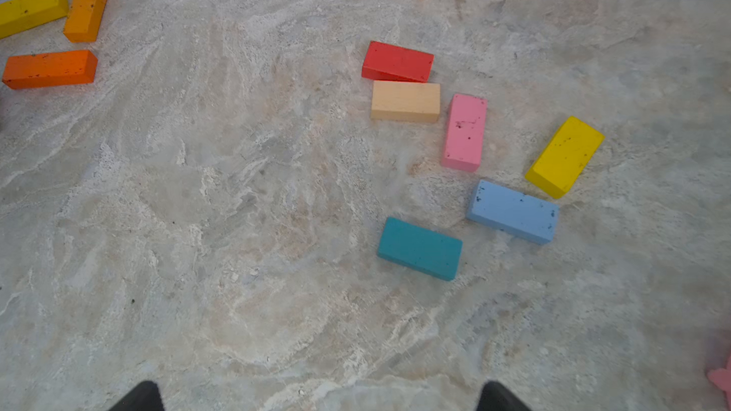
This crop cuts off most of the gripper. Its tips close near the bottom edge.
Lining my fingers up with the teal block near [412, 246] takes a sideways move of 2.7 inches to the right.
Lining my fingers up with the red block near [392, 62] takes a sideways move of 2.4 inches to the right.
Lining my fingers up with the yellow block near [556, 169] takes a sideways move of 7.4 inches to the right.
Counting only the direction the gripper points, the teal block near [412, 246] is ahead of the jaw tips by 6.3 inches.
To be level with the red block near [392, 62], the gripper must still advance 10.9 inches.
